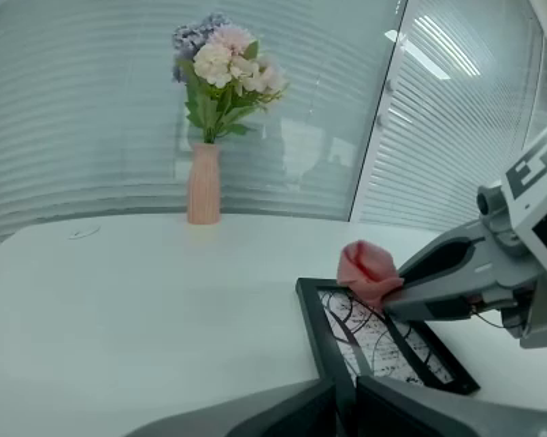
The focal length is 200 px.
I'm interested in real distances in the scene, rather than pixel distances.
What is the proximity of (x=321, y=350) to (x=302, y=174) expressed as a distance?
41.3cm

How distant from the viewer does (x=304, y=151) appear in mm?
466

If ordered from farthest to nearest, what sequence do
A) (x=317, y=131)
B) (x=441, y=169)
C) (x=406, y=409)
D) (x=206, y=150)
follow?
(x=441, y=169)
(x=317, y=131)
(x=206, y=150)
(x=406, y=409)

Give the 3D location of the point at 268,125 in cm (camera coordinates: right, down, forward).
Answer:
(-1.5, -19.0, 43.5)

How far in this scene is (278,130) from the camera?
0.441 meters

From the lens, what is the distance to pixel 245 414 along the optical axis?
53mm

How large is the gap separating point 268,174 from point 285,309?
0.342 m

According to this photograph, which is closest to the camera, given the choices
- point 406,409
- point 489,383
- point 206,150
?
point 406,409

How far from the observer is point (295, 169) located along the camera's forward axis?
0.473m

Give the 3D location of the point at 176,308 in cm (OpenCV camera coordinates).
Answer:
(-8.4, 6.9, 16.2)

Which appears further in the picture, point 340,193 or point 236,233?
point 340,193

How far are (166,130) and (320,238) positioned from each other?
1.156ft

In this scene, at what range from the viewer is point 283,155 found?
0.459m

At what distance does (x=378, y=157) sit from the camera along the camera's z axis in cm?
50.0

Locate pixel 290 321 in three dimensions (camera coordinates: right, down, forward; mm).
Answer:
(11, 84, 155)

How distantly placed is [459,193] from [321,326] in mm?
863

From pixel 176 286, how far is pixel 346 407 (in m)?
0.177

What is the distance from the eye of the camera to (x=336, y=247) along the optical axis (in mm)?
332

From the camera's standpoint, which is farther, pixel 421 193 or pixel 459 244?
pixel 421 193

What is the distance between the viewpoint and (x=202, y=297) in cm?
17.9

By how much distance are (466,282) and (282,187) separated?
417 mm

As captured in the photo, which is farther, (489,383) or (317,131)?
(317,131)

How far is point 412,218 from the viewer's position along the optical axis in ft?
1.937
